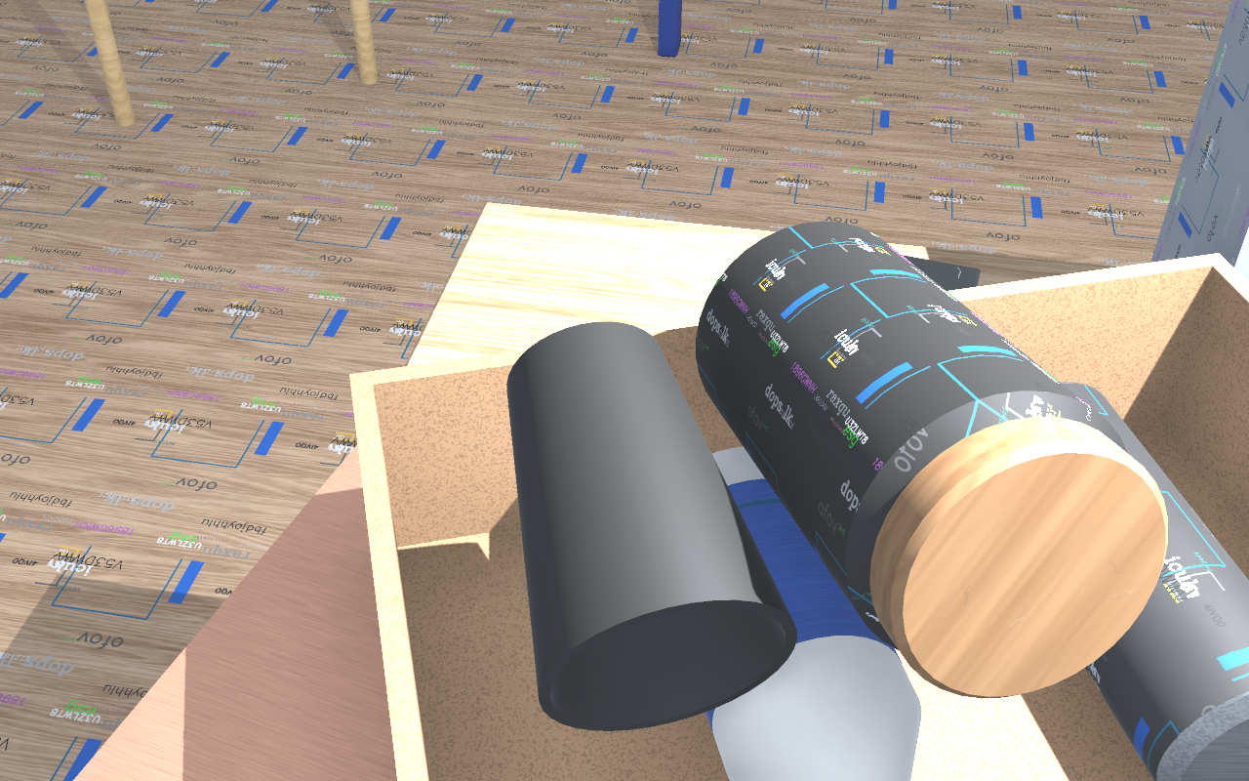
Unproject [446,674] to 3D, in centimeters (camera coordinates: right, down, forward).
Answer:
(-5.5, 8.8, 41.5)

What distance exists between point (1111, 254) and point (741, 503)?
5.053ft

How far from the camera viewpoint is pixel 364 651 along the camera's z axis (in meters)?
0.425

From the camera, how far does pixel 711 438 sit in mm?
457

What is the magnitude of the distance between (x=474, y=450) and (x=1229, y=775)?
24.1 centimetres

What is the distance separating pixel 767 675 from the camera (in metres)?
0.347

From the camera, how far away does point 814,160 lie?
1974 millimetres

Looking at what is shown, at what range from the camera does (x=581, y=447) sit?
33.9cm

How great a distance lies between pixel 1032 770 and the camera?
1.275 ft

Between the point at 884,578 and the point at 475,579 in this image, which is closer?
the point at 884,578

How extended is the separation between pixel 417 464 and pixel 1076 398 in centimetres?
21.6

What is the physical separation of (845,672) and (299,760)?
16.4 cm

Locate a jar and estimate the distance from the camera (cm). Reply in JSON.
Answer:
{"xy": [931, 463], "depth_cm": 28.7}

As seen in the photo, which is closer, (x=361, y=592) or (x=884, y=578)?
(x=884, y=578)

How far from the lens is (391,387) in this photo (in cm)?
41.2

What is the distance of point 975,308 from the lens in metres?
0.447

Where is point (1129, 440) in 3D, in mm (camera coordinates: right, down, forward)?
(160, 16, 423)

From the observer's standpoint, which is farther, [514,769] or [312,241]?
[312,241]
